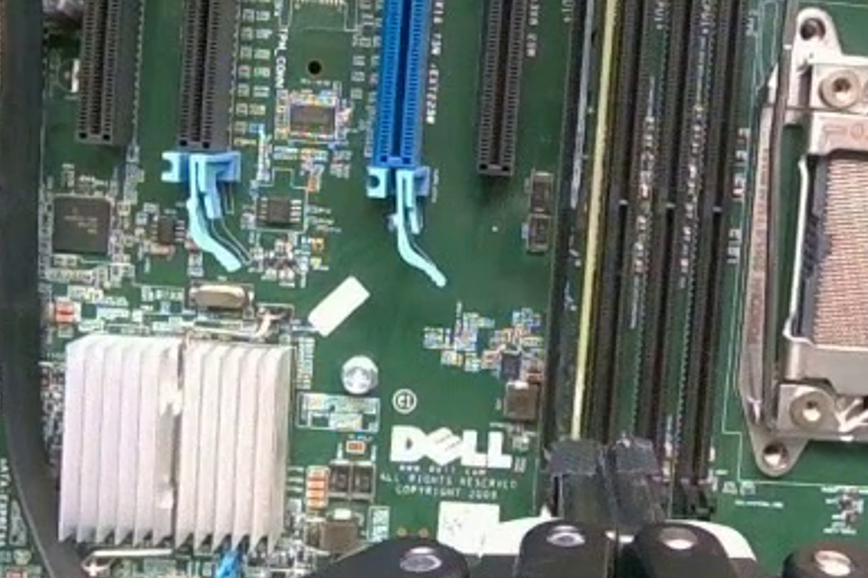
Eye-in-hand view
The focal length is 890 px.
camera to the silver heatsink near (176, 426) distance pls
about 18.5 centimetres

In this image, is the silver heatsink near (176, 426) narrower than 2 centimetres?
no

